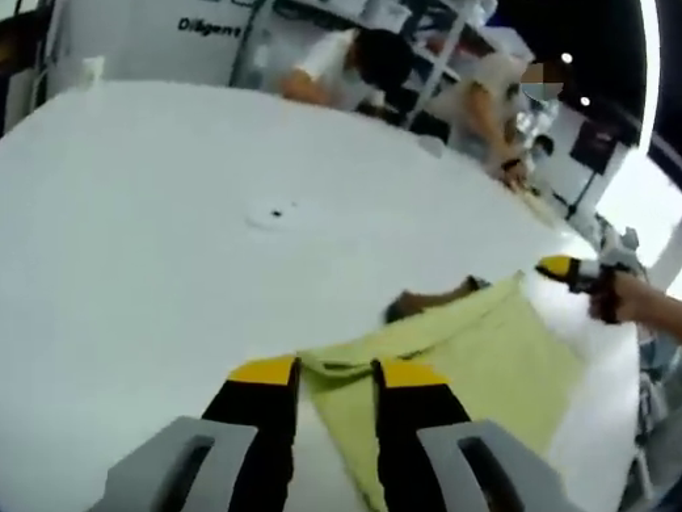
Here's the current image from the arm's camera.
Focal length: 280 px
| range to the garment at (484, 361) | 243 mm |
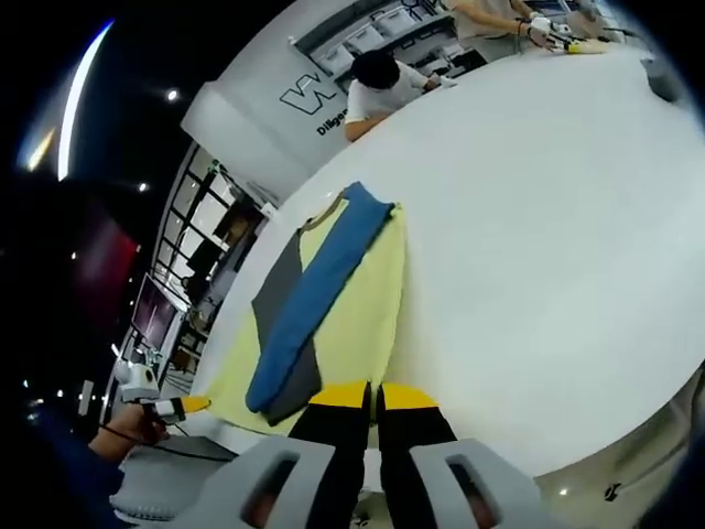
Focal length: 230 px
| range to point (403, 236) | 240 mm |
